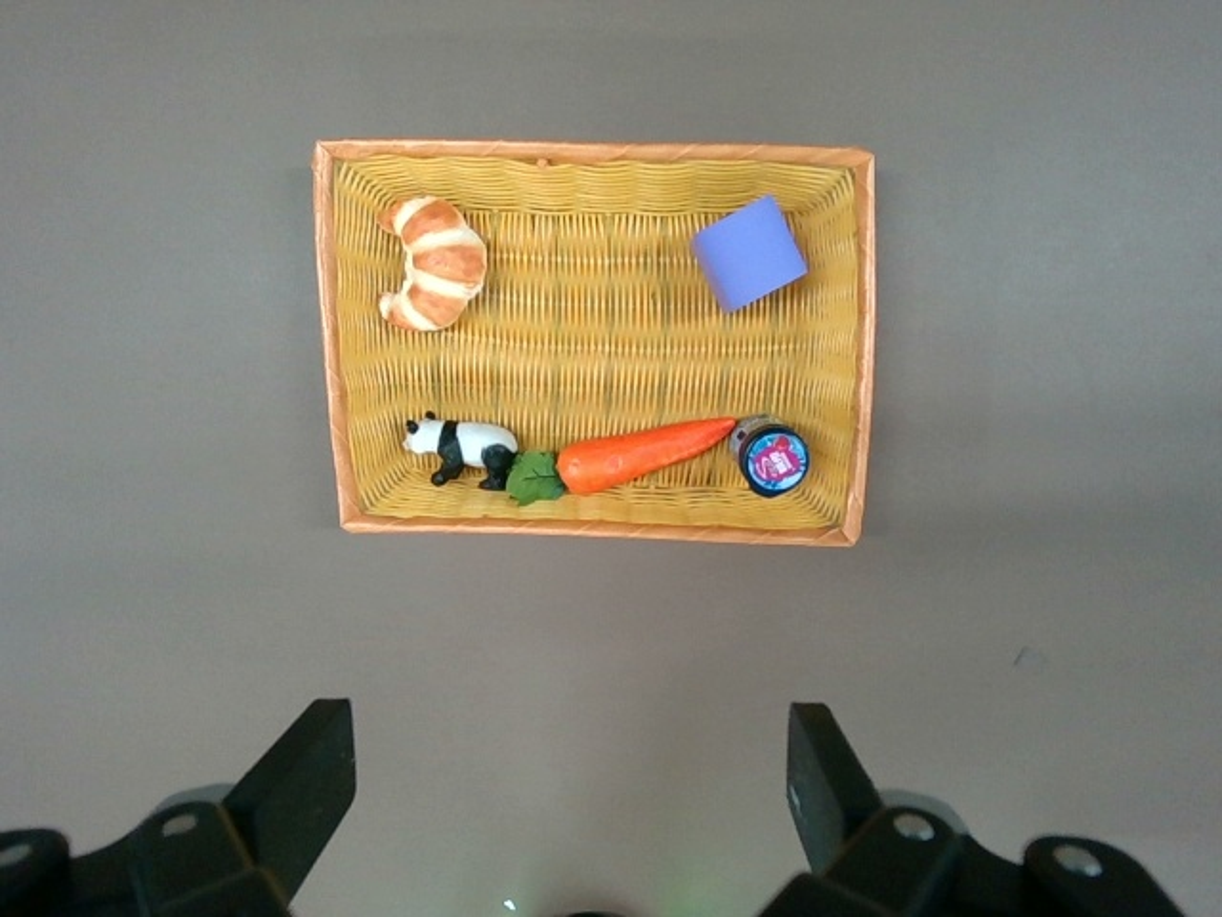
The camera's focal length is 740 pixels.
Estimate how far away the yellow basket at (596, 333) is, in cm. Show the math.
Actual size ~ 39.9 cm
Edge pixels: (324, 338), (870, 346)
Apparent size = sqrt((870 - 324)**2 + (346 - 338)**2) = 546 px
Depth = focal length * actual size / apparent size = 740 * 39.9 / 546 = 54.1 cm
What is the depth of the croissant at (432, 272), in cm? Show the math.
Actual size ~ 9.6 cm
Edge pixels: (431, 197), (434, 329)
Apparent size = sqrt((434 - 431)**2 + (329 - 197)**2) = 132 px
Depth = focal length * actual size / apparent size = 740 * 9.6 / 132 = 53.8 cm
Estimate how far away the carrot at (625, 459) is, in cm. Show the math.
Actual size ~ 12.8 cm
Edge pixels: (557, 472), (717, 442)
Apparent size = sqrt((717 - 557)**2 + (472 - 442)**2) = 163 px
Depth = focal length * actual size / apparent size = 740 * 12.8 / 163 = 58.1 cm
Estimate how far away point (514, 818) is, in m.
0.672
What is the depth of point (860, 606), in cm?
63.0
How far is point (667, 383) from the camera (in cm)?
59.9
